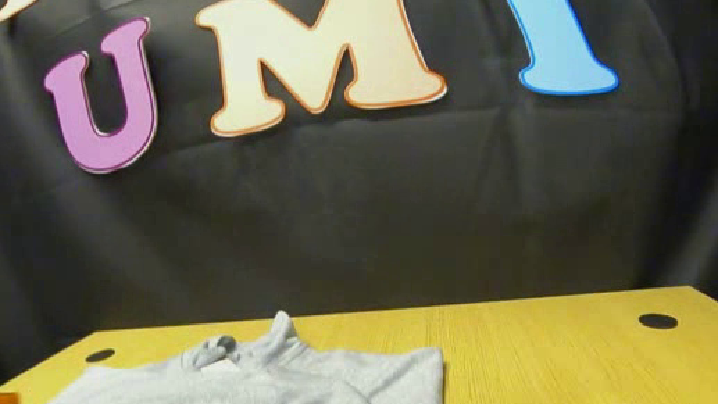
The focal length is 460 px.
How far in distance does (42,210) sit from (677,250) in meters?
1.204

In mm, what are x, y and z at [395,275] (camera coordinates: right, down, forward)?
(57, 130, 692)

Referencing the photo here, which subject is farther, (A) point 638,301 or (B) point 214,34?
(B) point 214,34

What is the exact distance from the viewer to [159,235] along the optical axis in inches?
28.70

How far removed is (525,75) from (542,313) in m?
0.413

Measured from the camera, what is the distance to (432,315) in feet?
2.113

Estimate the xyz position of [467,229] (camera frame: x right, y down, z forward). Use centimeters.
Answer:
(16.6, 4.3, 67.5)

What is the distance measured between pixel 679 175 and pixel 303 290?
699 mm

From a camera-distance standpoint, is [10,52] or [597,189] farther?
[10,52]

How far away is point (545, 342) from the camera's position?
1.588 ft

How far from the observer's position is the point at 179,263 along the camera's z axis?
729mm

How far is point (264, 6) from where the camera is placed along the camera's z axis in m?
0.686

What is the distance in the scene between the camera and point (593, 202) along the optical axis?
25.66 inches

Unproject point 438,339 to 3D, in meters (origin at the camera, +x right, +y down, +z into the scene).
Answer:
(0.104, 0.196, 0.542)

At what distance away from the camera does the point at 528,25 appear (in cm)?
65.2

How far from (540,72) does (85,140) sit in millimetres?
793

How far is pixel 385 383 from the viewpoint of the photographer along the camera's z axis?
40.5 centimetres

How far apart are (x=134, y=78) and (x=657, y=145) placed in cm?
89.4

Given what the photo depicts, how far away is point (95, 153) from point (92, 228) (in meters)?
0.164

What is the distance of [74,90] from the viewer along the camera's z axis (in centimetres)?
72.8

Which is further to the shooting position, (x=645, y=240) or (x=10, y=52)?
(x=10, y=52)
